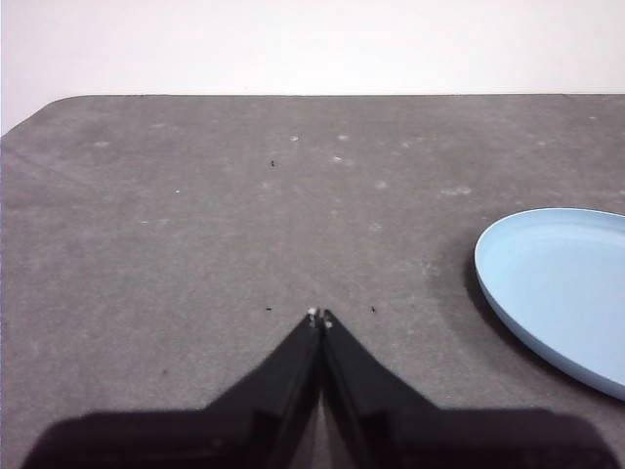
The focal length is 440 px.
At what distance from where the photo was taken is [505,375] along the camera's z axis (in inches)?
10.53

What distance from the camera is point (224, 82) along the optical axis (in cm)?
73.3

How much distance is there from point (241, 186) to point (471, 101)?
1.522 feet

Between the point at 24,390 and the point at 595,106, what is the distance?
83.1 cm

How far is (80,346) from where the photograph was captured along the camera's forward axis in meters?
0.278

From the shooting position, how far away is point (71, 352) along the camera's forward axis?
0.898 feet

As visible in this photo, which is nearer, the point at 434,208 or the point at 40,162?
the point at 434,208

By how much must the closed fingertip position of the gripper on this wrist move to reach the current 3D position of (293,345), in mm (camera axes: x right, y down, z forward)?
(-6, -1, -28)

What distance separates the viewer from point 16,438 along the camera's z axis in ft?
0.741

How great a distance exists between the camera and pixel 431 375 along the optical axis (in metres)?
0.266

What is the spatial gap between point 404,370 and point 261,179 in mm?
281

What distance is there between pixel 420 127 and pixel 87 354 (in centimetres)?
50.9

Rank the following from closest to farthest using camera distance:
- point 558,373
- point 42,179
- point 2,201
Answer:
point 558,373 → point 2,201 → point 42,179

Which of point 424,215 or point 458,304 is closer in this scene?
point 458,304

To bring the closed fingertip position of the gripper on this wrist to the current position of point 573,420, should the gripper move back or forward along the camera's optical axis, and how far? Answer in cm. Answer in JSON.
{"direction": "back", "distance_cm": 7.7}

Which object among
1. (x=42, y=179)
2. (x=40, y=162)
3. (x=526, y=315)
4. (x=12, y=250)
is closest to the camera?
(x=526, y=315)

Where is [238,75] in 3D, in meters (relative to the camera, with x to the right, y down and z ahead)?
(-0.133, -0.262, 0.729)

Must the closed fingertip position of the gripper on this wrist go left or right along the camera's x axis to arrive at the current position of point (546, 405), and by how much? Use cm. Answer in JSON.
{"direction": "right", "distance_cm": 12.7}

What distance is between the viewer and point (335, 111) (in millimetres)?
682

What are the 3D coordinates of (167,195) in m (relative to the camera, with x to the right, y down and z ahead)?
(-0.152, -0.039, 0.443)

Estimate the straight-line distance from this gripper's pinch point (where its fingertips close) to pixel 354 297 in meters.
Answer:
0.193

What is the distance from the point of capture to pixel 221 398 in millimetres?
84

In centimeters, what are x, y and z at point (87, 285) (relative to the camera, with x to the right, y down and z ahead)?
(-17.0, 3.7, 32.6)

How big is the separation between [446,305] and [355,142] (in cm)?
31.7

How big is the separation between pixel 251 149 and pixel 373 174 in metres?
0.159

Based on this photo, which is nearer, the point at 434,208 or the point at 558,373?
the point at 558,373

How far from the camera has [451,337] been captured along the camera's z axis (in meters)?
0.292
